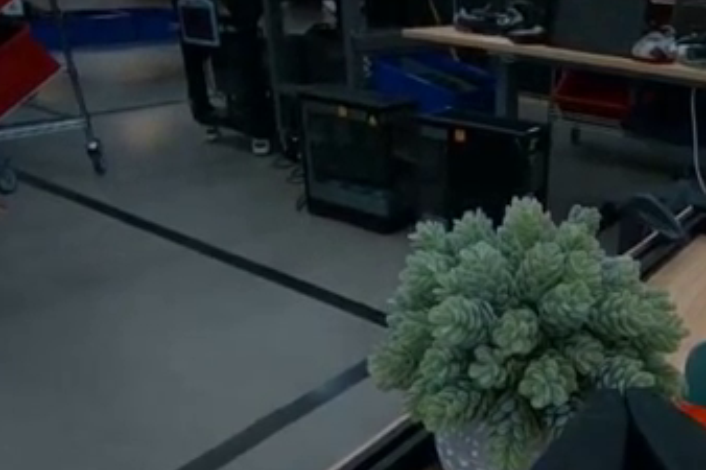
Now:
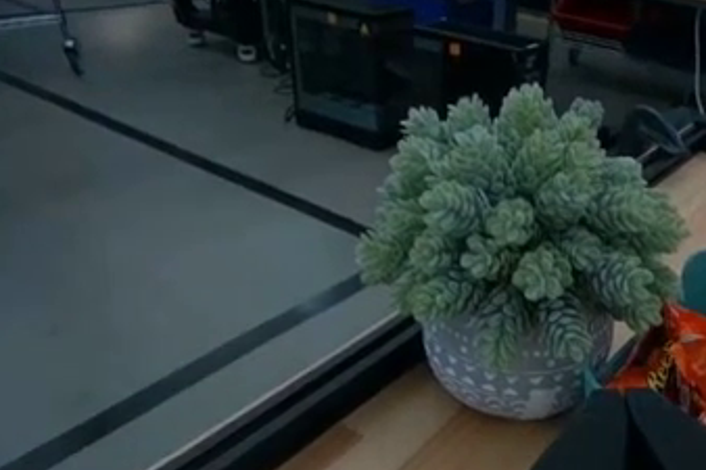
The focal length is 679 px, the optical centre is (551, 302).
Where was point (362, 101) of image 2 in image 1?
[371, 187]
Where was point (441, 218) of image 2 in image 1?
[449, 332]
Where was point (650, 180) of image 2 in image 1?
[651, 268]
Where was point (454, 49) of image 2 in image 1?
[459, 135]
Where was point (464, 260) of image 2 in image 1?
[472, 370]
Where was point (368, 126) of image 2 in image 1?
[377, 211]
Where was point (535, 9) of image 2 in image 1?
[536, 92]
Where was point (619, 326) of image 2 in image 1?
hidden
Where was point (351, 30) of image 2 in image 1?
[360, 121]
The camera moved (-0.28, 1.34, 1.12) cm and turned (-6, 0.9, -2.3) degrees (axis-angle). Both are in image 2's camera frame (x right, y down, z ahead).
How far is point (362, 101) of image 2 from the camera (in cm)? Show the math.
Same point in image 1: (371, 187)
Lens distortion: small
Corrected for the turn = (371, 187) rotated by (6, -0.9, 2.3) degrees = (361, 104)
Disparity in y = 104 - 101 = 3 px, too small to triangulate
Depth ~ 278.1 cm
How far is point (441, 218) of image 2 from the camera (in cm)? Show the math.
Same point in image 1: (449, 332)
Lens distortion: small
Corrected for the turn = (449, 332) rotated by (6, -0.9, 2.3) degrees = (438, 256)
Disparity in y = 256 - 218 = 38 px
Pixels from centre = 256 - 302 = -46 px
Depth = (focal length * move down - pixels from centre * move ahead) / disparity = (679 * 1.34 - (-46) * 1.12) / 38 = (909.86 - (-51.52)) / 38 = 961.38 / 38 = 25.3 cm
